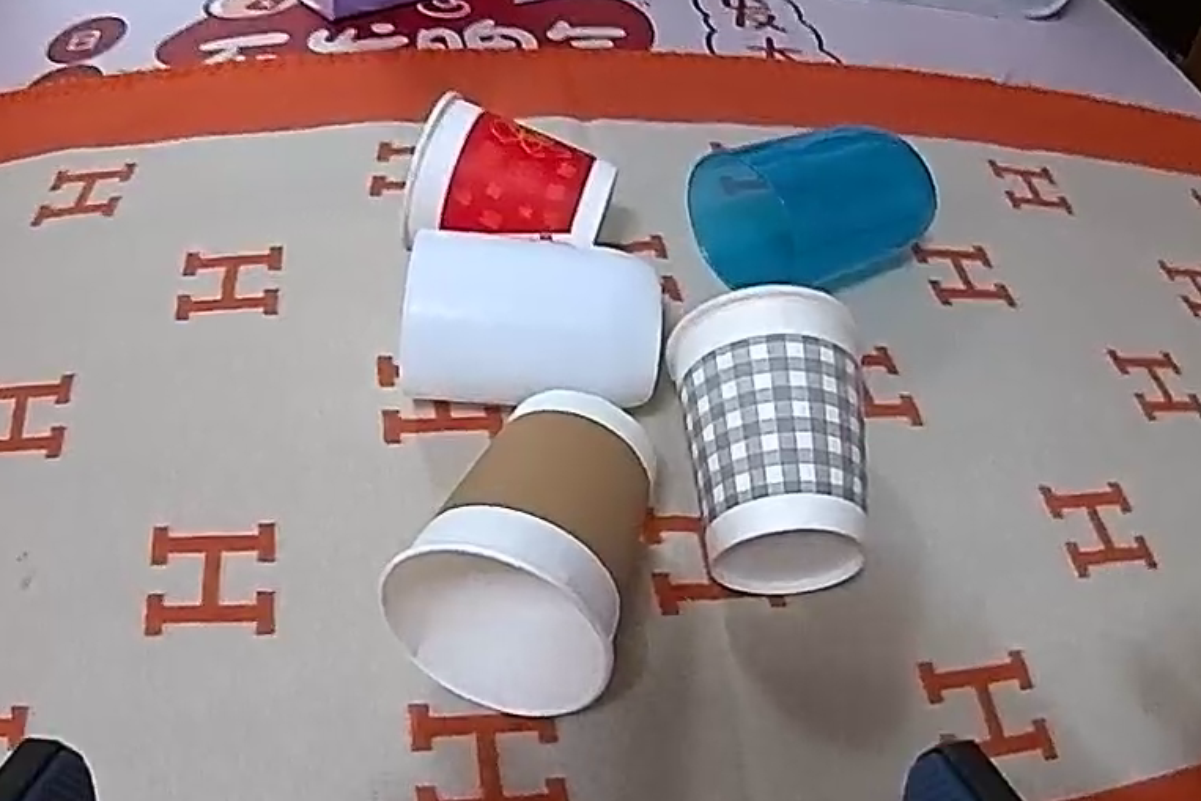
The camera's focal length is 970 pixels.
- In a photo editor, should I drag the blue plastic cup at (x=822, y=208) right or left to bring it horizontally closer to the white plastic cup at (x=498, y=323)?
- left
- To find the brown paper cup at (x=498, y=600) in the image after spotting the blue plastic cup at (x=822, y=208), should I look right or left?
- left
